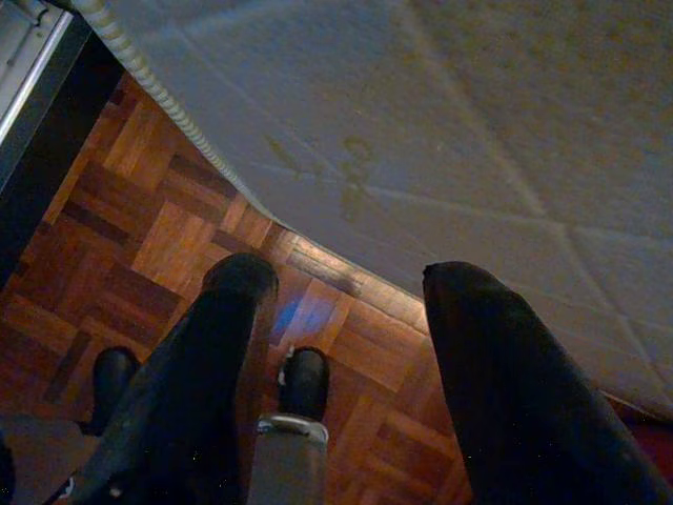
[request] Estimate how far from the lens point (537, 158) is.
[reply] approx. 12.5 centimeters
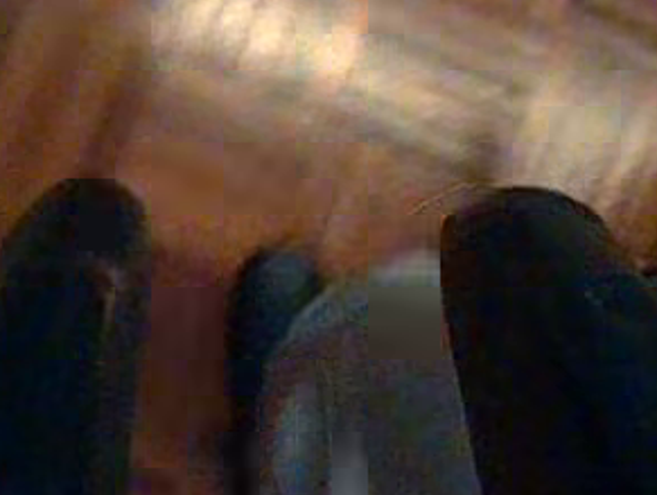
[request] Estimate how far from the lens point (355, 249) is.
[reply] approx. 64.0 centimeters
